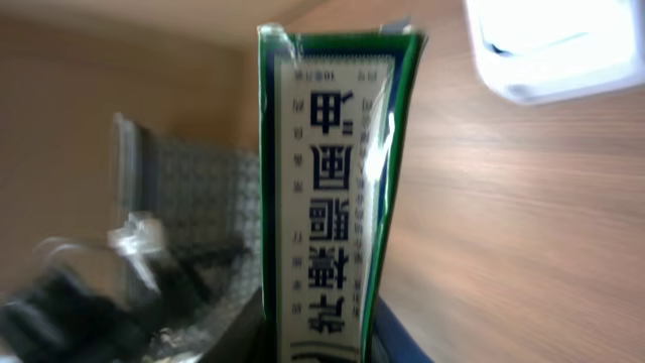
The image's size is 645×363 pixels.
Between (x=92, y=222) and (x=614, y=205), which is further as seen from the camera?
(x=92, y=222)

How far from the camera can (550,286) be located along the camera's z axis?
26.4cm

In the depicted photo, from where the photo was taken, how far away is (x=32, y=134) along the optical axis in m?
0.699

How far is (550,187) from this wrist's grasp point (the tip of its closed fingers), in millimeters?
257

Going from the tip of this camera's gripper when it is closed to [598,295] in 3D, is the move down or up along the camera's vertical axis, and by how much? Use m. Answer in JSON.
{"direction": "down", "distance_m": 0.050}

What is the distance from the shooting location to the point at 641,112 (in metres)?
0.221

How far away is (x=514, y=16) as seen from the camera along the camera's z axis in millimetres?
223

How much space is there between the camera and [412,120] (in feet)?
1.273

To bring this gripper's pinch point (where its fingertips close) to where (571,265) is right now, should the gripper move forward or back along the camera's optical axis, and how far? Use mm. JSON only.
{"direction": "forward", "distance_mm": 158}

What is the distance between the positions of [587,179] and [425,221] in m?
0.157

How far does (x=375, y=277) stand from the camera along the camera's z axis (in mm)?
70

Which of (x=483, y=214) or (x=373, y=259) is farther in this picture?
(x=483, y=214)

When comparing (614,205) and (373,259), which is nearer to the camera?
(373,259)

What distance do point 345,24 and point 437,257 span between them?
36.3cm

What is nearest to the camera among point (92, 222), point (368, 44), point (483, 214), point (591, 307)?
point (368, 44)

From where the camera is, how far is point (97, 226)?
804mm

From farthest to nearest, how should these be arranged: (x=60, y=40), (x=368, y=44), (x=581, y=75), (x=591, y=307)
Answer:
(x=60, y=40), (x=591, y=307), (x=581, y=75), (x=368, y=44)

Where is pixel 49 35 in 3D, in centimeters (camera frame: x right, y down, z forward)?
(-55.5, -29.8, 66.7)

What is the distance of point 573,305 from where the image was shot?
0.824ft

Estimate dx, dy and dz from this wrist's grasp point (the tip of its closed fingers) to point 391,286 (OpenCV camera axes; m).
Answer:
(0.091, 0.100, 0.318)

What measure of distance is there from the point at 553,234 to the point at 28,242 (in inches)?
39.12

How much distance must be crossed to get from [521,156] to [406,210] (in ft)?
0.466

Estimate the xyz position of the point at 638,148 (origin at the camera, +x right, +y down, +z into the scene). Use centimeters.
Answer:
(21.8, -2.2, 22.2)

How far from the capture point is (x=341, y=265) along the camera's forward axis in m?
0.070

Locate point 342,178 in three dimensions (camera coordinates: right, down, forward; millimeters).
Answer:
(5, 0, 67)

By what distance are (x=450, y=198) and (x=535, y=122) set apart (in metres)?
0.106

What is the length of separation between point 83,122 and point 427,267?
786 mm
